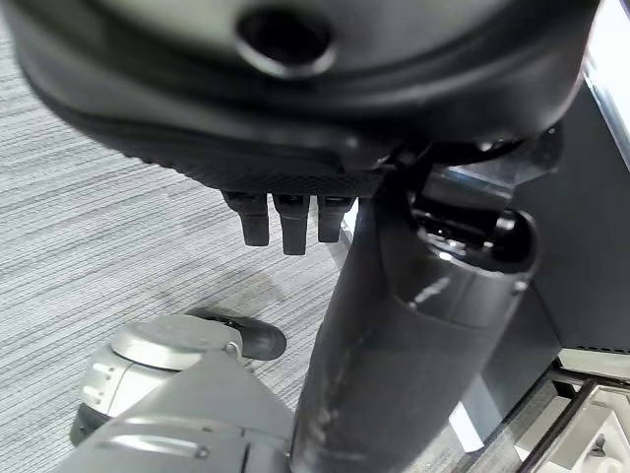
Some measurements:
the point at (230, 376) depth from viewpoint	21.3 centimetres
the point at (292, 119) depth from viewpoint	5.5 centimetres
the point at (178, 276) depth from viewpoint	57.0 centimetres
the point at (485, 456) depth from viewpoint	64.9 centimetres
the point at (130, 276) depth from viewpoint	54.4 centimetres
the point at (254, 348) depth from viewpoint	51.3 centimetres
